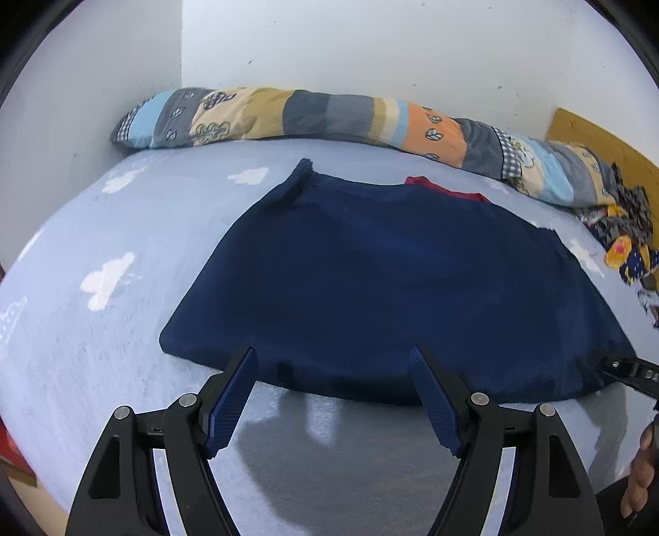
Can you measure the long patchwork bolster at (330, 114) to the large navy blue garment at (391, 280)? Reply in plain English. I'd say 0.501 metres.
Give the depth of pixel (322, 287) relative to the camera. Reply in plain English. Looks like 0.224 metres.
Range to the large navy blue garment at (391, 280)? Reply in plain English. It's 0.241 metres away.
